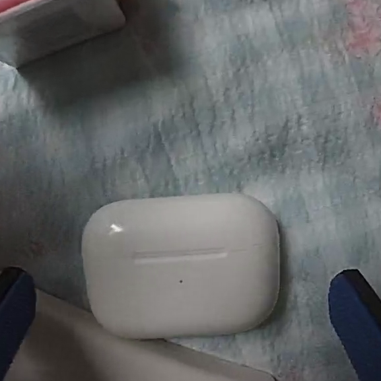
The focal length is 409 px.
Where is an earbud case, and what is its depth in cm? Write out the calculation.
Position in the image: (182, 266)
Edges: (84, 274), (281, 260)
Size in the image = √((281 − 84)² + (274 − 260)²) = 197 px
True size ≈ 6.3 cm
Distance = focal length × true size / size in the image = 409 × 6.3 / 197 = 13.1 cm
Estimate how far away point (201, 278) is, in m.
0.122
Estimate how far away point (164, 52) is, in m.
0.138
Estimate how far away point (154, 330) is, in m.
0.124
